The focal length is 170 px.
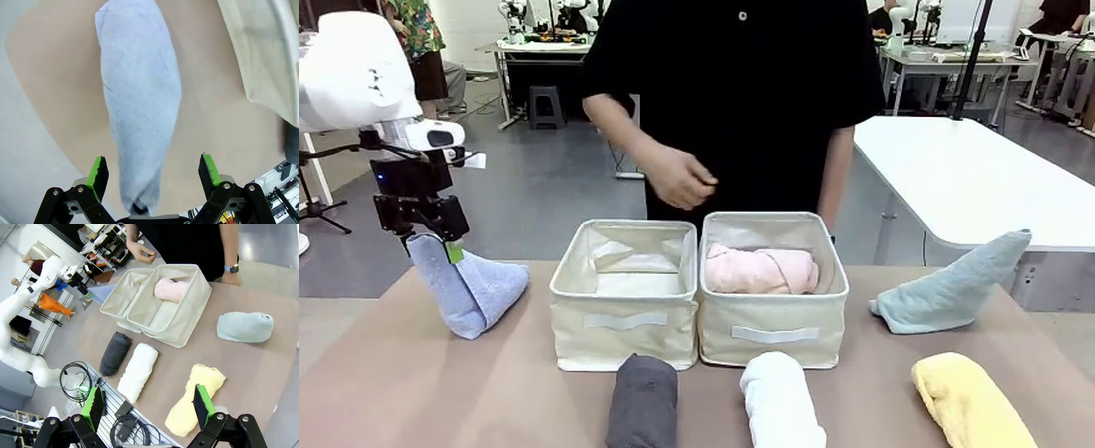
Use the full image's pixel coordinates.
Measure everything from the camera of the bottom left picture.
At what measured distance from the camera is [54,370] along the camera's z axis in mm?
905

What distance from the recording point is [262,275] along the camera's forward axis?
1.407 m

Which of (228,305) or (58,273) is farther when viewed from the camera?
(58,273)

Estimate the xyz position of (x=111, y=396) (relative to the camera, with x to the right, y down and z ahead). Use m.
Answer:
(-0.219, 0.329, 0.922)

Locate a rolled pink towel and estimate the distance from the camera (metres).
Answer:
(172, 289), 0.600 metres

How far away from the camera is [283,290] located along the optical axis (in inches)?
48.13

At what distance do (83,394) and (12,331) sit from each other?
3384mm

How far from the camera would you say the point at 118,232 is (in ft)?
9.198

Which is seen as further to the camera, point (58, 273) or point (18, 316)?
point (18, 316)

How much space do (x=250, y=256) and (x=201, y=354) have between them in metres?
1.771

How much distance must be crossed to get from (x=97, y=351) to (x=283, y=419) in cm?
139.6

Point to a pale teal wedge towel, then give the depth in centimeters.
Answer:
(243, 327), 38.4 centimeters

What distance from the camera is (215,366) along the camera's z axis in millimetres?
515

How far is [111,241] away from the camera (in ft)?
9.319

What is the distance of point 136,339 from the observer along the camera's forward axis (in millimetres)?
770

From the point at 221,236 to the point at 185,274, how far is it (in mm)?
219

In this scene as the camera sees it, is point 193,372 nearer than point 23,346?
Yes

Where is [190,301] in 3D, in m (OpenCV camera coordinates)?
(0.135, -0.125, 0.548)

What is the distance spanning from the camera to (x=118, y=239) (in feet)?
9.373
